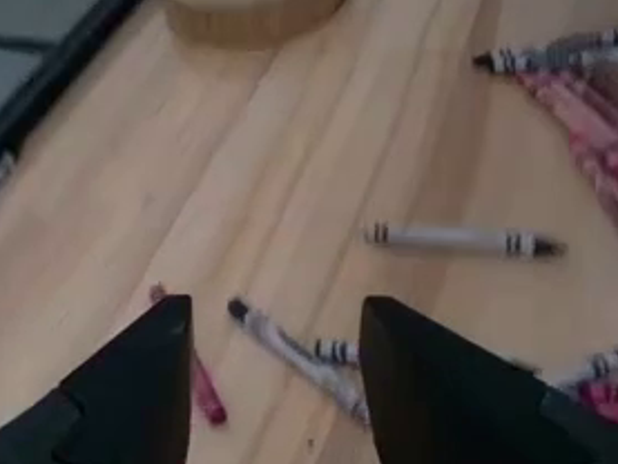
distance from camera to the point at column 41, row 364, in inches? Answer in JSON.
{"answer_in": 13.1}
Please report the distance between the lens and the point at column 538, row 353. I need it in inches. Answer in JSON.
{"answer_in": 12.5}
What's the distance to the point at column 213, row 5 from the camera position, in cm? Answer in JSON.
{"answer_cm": 47.2}
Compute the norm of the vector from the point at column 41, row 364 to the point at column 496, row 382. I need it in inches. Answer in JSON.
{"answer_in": 11.7}
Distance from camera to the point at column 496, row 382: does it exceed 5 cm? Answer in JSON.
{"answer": true}
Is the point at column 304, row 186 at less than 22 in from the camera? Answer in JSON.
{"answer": true}
